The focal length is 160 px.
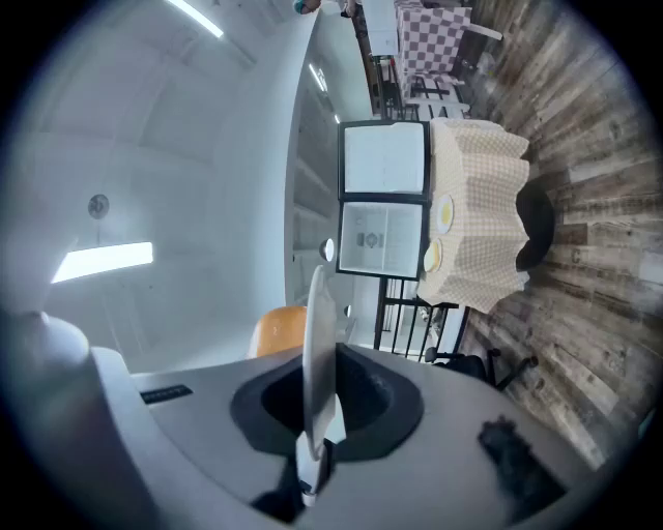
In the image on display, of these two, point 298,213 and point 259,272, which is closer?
point 259,272

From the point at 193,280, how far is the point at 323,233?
505.2cm

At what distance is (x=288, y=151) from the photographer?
1.84 meters

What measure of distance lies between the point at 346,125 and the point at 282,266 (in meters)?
1.72

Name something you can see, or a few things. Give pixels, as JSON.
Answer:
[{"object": "plate", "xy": [318, 343]}, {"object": "bun", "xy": [279, 331]}]

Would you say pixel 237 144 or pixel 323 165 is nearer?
pixel 237 144

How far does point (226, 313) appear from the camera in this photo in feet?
8.05

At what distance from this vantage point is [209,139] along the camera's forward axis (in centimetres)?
201.1

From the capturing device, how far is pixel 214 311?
2.40 meters

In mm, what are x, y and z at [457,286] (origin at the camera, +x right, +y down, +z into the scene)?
(531, 89, 561)

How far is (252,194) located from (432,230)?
2.34 meters

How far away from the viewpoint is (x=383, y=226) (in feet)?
3.37

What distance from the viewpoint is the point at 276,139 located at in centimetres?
185.0

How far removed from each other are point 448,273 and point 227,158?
3.40 m

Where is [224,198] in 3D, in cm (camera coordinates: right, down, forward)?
(-183.7, -114.2, 223.1)

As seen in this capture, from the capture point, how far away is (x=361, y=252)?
1.09 metres

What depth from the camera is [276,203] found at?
195.5cm
